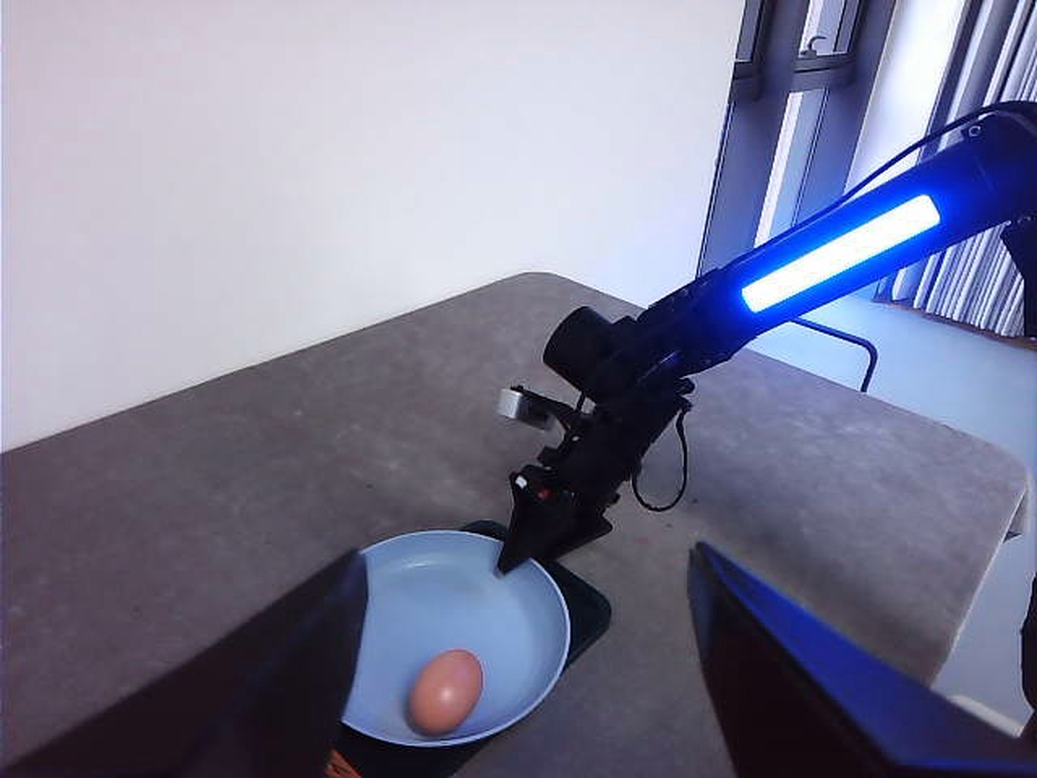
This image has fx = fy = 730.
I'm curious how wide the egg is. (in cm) Around 4.4 centimeters
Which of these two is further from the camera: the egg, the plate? The plate
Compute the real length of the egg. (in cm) Around 6.2 centimeters
